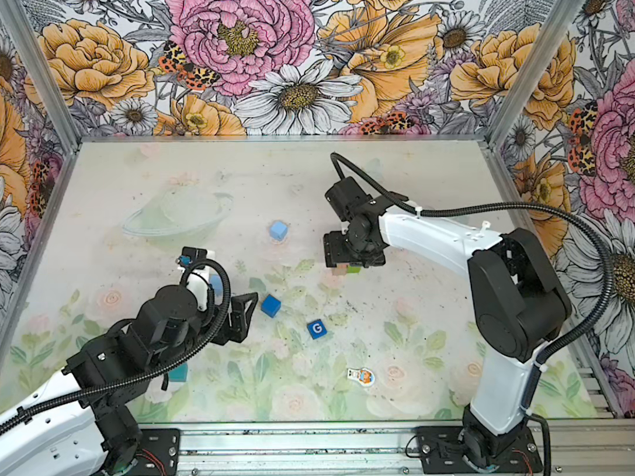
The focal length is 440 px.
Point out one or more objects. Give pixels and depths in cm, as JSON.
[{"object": "blue letter G block", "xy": [316, 329], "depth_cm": 88.0}]
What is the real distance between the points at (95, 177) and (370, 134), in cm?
76.8
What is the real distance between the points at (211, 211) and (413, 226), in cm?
57.6
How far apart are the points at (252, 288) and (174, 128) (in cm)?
53.6
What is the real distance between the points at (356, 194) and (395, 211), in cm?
12.2
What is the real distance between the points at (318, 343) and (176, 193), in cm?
50.2
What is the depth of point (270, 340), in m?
0.884
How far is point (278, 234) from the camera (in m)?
1.006
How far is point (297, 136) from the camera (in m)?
1.288
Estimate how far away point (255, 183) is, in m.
1.133
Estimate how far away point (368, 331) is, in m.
0.895
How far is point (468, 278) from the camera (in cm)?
54.9
